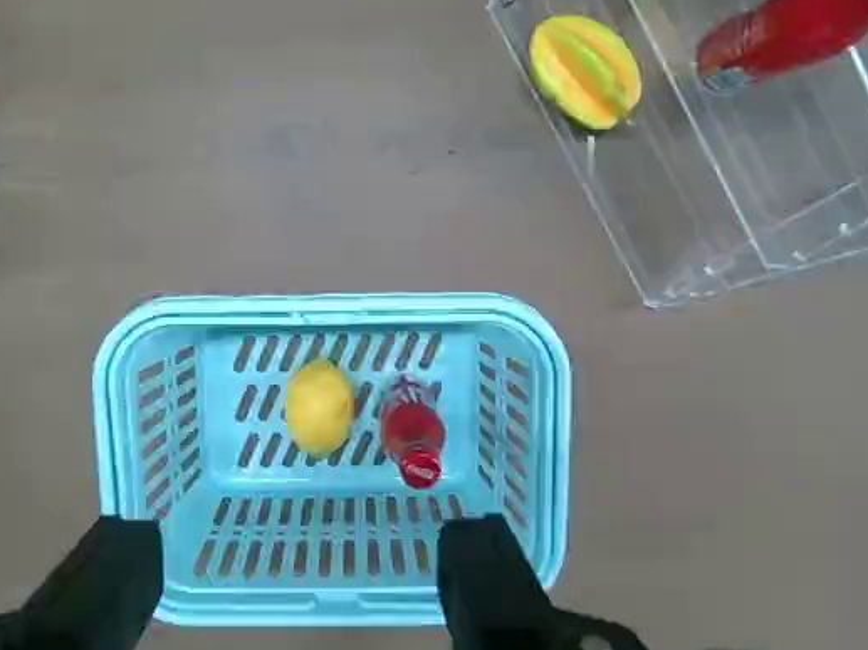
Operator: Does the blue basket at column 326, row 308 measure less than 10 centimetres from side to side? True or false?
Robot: False
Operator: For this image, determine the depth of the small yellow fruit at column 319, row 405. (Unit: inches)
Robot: 22.2 inches
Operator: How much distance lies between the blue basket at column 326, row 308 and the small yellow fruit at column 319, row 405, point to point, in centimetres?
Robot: 15.4 centimetres
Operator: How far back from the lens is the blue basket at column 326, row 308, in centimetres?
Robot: 43.2 centimetres
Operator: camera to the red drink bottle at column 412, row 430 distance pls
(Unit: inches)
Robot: 18.6 inches
